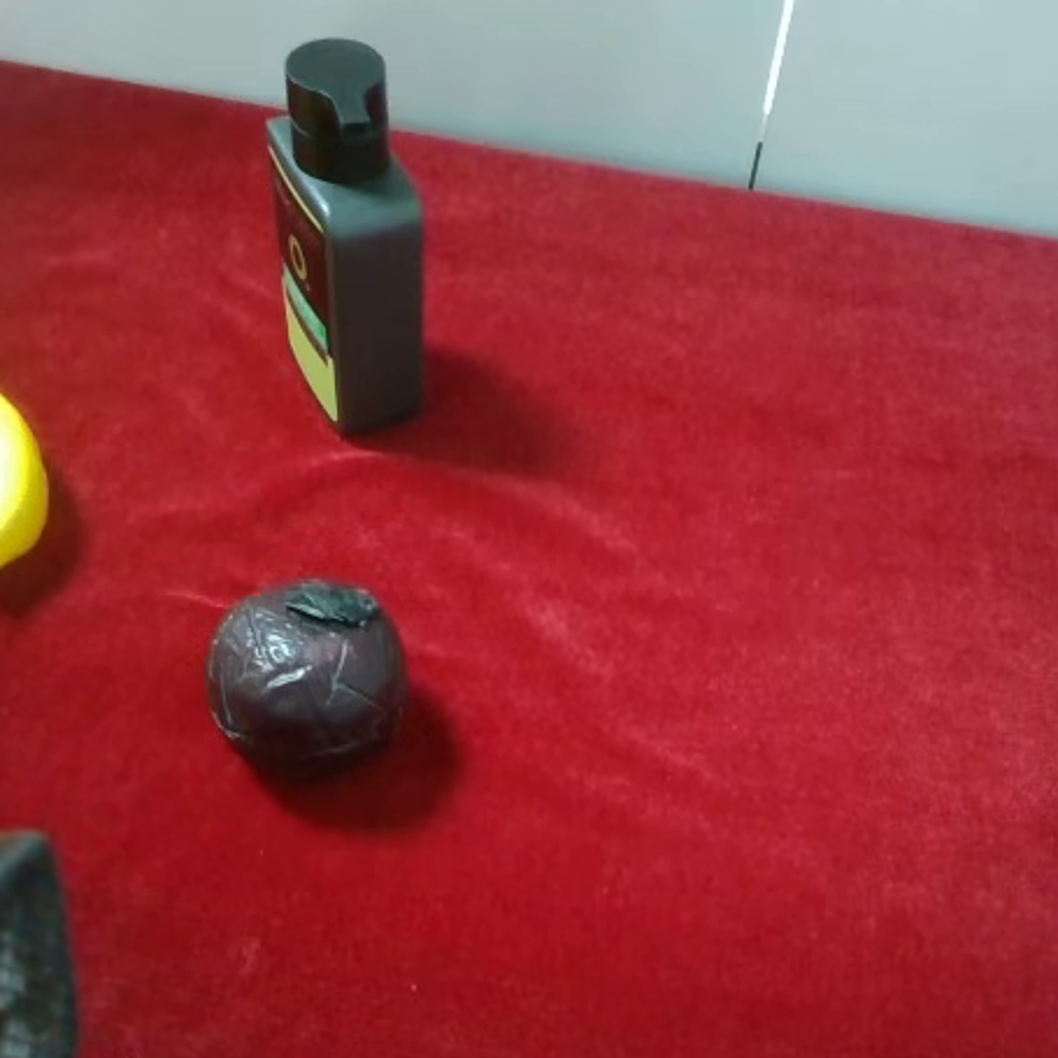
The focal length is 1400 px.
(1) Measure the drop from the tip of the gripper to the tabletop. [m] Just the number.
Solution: 0.257
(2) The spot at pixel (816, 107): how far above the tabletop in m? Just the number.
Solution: 0.038
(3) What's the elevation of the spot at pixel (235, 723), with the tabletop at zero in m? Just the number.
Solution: 0.032
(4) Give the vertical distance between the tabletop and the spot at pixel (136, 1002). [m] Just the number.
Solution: 0.000
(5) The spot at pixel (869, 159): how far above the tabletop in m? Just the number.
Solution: 0.017
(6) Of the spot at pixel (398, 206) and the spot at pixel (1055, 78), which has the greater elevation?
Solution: spot at pixel (398, 206)
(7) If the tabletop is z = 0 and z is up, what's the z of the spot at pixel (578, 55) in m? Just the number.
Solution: 0.044
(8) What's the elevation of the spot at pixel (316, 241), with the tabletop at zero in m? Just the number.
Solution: 0.085
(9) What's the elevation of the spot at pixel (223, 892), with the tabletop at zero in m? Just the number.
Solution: 0.000
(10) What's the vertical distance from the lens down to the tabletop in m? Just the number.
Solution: 0.366
